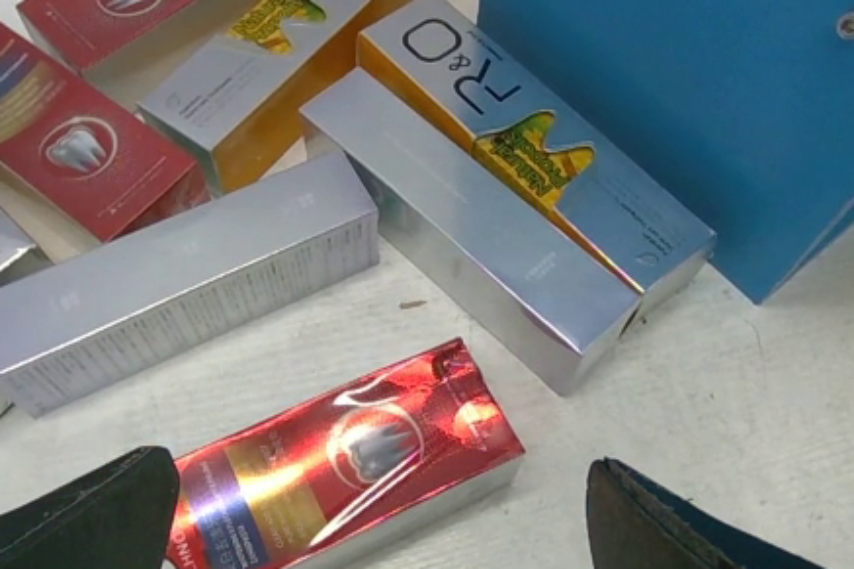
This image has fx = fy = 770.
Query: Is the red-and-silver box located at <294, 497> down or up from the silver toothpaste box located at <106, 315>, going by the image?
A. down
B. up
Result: A
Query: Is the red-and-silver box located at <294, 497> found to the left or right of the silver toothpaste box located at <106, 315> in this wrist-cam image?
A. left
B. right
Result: B
